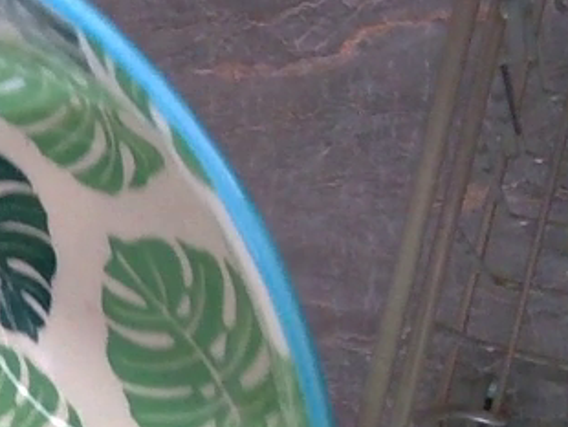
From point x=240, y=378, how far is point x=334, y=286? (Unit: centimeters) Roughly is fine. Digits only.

29

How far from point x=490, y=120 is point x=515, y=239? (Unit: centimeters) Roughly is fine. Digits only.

6

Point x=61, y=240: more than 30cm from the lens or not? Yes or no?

No

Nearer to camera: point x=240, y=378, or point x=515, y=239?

point x=240, y=378

